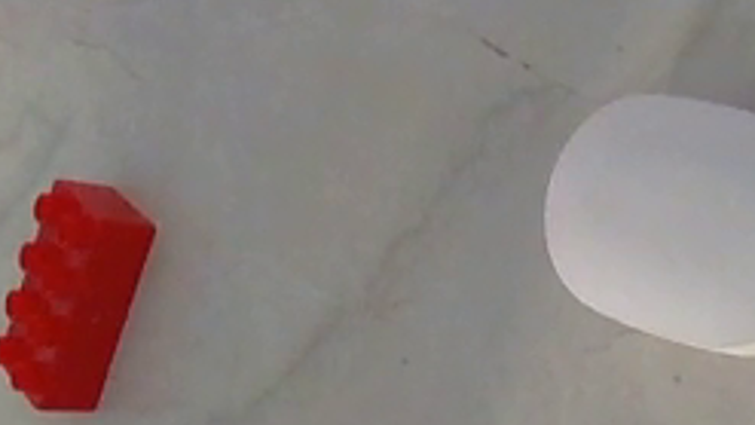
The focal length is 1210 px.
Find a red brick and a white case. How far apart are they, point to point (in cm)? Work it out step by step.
Red brick: at (74, 295), depth: about 35.2 cm
White case: at (713, 224), depth: about 19.8 cm
Offset in the image plane: about 16.1 cm
Depth offset = 35.2 - 19.8 = 15.4 cm
Straight-line distance = sqrt(offset in the image plane^2 + depth offset^2) = sqrt(16.1^2 + 15.4^2) = 22.3 cm
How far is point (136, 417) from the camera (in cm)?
35.7
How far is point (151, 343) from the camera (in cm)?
35.4
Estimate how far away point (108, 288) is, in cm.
35.5
